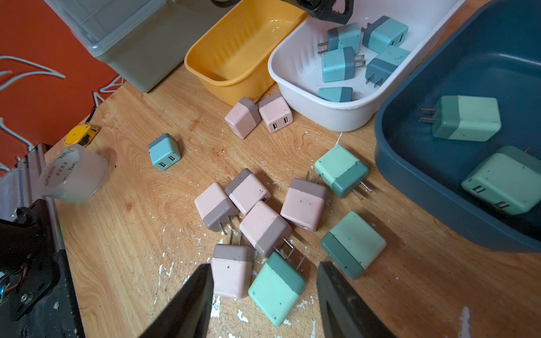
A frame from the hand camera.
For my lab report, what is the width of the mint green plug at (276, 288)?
4.0 cm
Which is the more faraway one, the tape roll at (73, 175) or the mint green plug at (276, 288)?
The tape roll
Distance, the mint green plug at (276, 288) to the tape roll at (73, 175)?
38.0 cm
